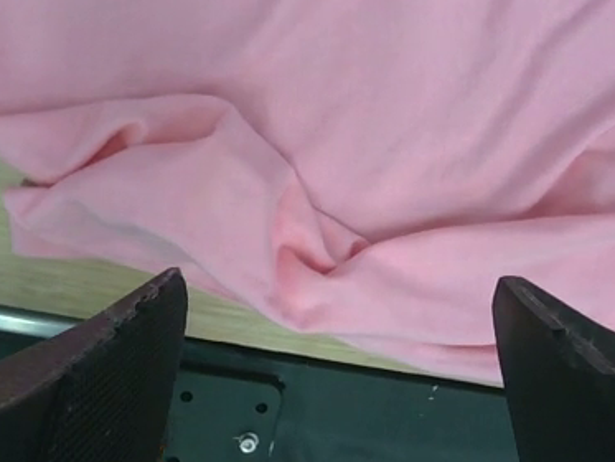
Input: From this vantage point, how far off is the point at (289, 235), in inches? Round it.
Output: Depth: 13 in.
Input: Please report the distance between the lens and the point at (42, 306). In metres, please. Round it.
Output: Maybe 0.34 m.
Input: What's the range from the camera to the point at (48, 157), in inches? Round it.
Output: It's 13 in away.
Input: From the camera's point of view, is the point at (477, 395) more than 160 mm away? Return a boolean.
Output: True
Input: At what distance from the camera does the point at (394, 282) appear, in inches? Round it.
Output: 14 in, roughly.
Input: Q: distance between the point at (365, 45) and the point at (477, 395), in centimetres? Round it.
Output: Somewhere around 21 cm.
